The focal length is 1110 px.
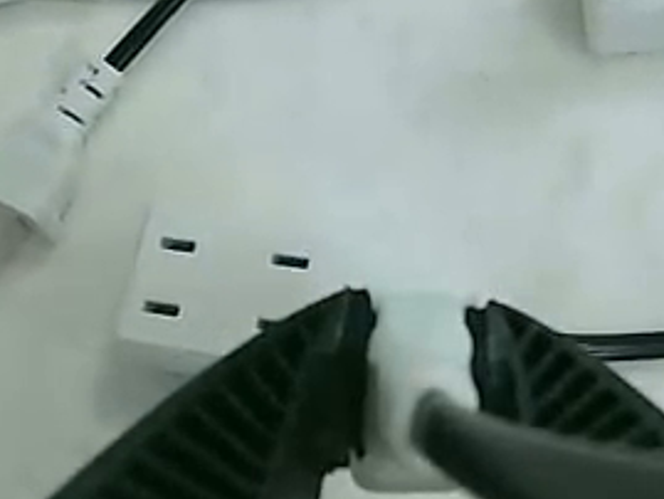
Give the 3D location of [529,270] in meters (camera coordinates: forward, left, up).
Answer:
(0.217, -0.039, -0.004)

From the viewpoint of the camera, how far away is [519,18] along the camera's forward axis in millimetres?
232

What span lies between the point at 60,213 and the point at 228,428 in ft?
0.466

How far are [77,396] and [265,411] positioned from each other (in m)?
0.127

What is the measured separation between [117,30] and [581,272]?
0.117 meters

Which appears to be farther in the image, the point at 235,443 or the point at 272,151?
the point at 272,151

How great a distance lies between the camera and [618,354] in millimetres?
207

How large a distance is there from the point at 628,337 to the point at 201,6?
0.389 feet

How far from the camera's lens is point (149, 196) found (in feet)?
0.788

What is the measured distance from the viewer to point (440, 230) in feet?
0.733

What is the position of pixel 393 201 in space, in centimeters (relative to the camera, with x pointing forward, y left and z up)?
(22.7, -1.2, 1.0)

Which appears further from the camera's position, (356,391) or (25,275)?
(25,275)

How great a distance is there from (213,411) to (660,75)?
0.144 m

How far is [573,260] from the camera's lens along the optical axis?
21.5 centimetres

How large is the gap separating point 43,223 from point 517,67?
0.339 feet

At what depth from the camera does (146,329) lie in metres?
0.209

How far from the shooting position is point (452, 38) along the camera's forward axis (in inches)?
9.21

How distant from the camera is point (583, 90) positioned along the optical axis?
0.224 m

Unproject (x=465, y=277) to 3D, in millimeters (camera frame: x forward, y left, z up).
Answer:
(220, -26, -6)

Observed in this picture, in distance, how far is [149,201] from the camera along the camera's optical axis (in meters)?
0.240
